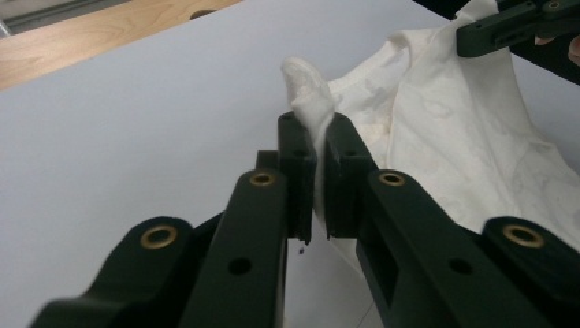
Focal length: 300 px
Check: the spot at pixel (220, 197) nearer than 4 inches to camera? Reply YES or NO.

NO

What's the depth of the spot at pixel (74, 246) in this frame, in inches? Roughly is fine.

It's about 7 inches away.

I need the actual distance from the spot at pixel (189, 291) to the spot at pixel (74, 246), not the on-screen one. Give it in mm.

roughly 151 millimetres

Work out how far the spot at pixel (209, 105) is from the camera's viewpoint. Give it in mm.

Looks like 249 millimetres.

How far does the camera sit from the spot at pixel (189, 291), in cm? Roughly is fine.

Estimated at 6 centimetres.

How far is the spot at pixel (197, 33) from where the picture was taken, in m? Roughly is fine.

Somewhere near 0.30 metres.

